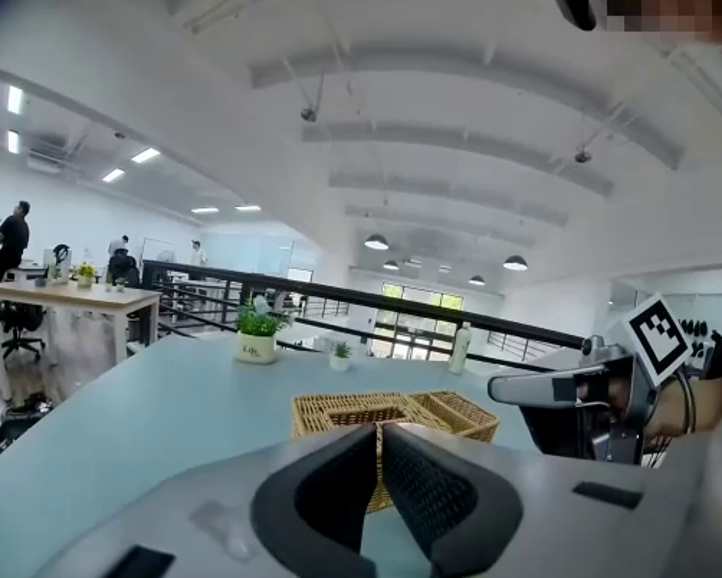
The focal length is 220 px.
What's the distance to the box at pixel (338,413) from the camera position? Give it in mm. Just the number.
237
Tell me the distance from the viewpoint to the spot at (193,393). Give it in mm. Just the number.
338
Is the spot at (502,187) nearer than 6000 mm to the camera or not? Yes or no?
yes
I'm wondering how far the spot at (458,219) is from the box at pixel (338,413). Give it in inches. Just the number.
217.9
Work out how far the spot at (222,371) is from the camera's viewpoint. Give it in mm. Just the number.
456
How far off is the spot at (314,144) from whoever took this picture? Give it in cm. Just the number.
375.8
